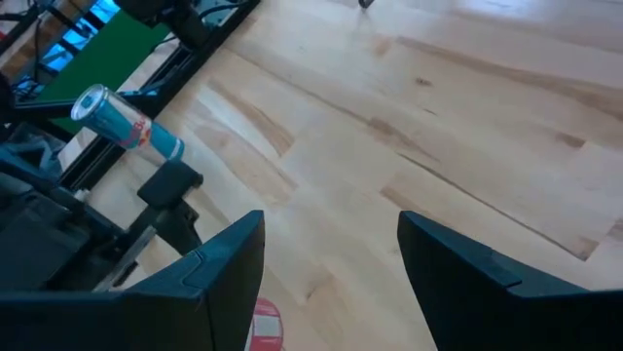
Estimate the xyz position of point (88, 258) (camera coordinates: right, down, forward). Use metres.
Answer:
(-0.147, 0.056, 0.208)

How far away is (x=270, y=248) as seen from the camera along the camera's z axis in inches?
13.39

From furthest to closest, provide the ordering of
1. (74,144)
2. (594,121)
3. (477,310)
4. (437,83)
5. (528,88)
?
(74,144) > (437,83) > (528,88) > (594,121) > (477,310)

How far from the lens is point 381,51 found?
1.282 feet

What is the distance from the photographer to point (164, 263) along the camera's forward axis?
0.396 meters

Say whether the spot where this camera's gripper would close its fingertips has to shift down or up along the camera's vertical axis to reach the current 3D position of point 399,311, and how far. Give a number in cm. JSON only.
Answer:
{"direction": "down", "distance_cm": 9.4}

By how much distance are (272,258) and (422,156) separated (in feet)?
0.609

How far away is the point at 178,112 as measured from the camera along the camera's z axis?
53.0 centimetres

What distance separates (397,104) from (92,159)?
1.730 feet

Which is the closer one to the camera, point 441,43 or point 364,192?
point 364,192

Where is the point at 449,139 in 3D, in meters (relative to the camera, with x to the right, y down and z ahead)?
(0.135, -0.034, 0.305)

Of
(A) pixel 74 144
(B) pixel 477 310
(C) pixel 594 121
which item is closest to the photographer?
(B) pixel 477 310

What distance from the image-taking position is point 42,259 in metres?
0.169

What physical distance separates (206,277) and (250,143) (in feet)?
1.210

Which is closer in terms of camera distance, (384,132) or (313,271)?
(313,271)

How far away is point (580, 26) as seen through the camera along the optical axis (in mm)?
296

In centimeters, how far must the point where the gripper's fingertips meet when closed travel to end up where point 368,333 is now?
19.6

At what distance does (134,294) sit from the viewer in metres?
0.038

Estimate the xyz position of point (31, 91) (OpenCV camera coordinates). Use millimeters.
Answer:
(-1166, -351, 1317)

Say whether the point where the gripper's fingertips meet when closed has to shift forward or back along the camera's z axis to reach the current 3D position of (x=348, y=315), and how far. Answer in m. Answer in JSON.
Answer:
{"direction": "forward", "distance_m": 0.168}

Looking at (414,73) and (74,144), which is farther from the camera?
(74,144)

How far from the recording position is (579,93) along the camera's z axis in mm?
272

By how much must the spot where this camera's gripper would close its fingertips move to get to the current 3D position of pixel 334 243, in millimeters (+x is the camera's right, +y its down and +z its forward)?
(14, 48, 202)

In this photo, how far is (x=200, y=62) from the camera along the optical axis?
0.556 m

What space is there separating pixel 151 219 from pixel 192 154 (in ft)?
0.799

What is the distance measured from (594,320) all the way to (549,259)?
240 millimetres

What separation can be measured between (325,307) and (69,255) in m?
0.201
